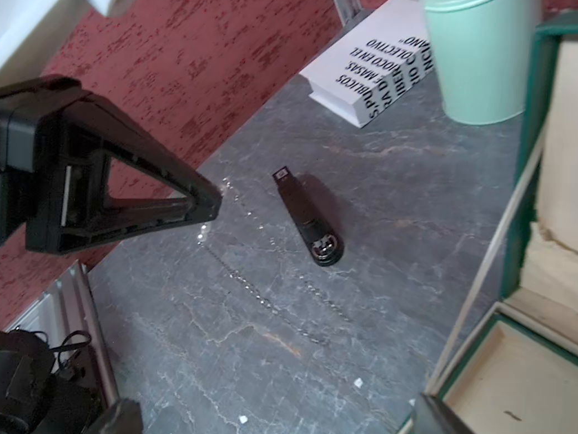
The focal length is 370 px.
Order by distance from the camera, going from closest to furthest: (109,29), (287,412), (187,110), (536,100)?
(536,100) → (287,412) → (109,29) → (187,110)

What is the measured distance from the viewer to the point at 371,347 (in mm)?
346

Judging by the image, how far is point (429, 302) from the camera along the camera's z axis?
0.348 meters

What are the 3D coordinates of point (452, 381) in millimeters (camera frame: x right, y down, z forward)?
(105, 99, 250)

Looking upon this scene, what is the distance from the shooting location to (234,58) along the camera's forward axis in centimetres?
70.4

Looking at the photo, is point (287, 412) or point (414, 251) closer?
point (287, 412)

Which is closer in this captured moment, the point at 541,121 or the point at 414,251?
the point at 541,121

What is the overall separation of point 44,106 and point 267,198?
1.302ft

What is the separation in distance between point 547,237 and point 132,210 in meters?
0.249

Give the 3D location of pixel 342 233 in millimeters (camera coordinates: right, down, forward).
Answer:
(61, 17, 438)

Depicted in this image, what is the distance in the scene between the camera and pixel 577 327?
244 mm

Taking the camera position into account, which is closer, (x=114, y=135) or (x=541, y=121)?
(x=114, y=135)

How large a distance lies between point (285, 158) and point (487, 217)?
0.295 meters

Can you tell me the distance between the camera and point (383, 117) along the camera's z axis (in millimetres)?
525

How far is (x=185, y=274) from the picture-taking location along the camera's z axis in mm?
518

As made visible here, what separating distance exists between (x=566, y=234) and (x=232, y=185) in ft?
1.454

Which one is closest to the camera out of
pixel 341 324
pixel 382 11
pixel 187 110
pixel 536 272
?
pixel 536 272

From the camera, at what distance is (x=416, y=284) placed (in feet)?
1.191

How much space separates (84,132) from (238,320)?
0.310 meters

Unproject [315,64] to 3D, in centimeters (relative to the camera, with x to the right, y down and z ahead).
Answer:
(4.2, -23.2, 60.5)

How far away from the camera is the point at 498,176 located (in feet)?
1.284

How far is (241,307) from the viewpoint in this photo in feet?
1.445

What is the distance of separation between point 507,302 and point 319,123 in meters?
0.385
